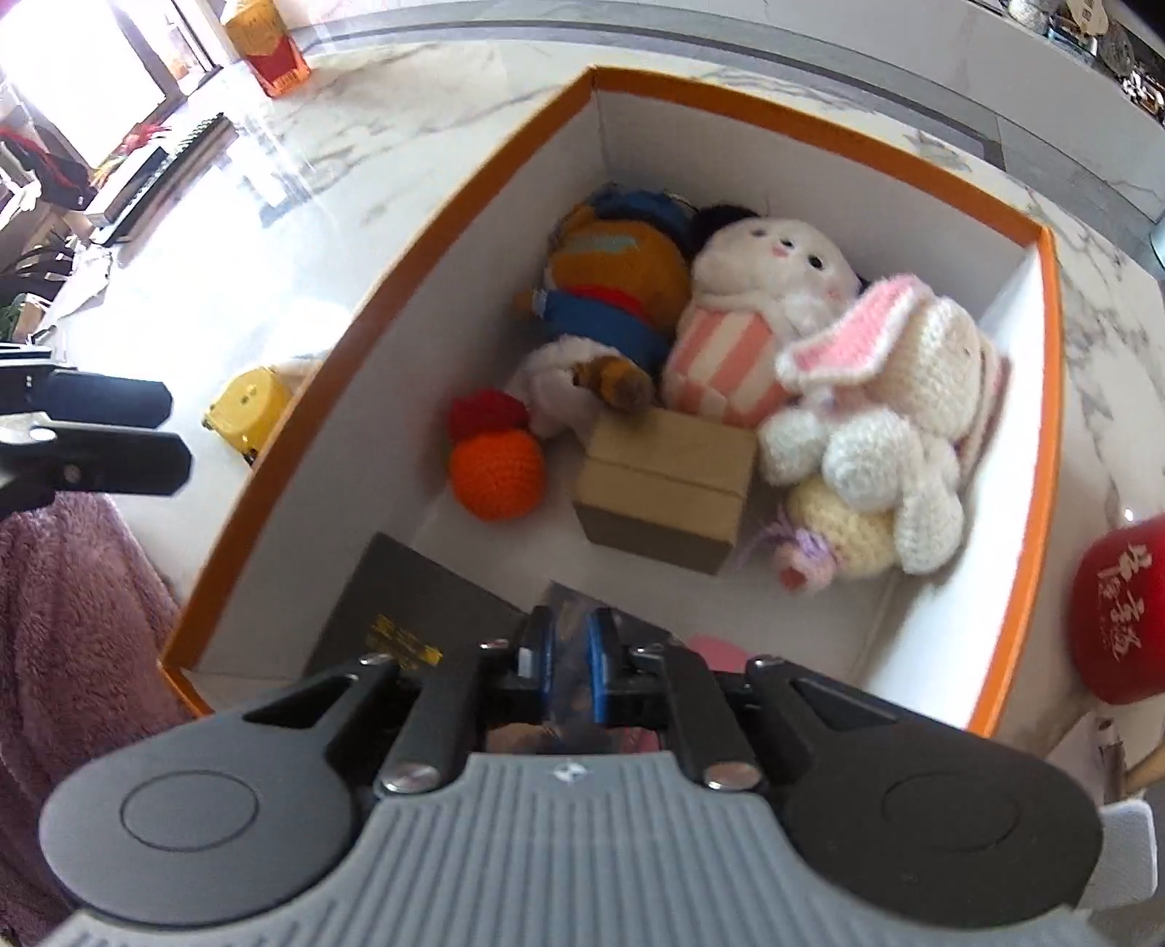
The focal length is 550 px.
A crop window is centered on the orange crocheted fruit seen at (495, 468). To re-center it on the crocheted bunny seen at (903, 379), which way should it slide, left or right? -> Right.
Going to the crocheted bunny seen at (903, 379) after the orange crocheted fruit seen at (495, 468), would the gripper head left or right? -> Right.
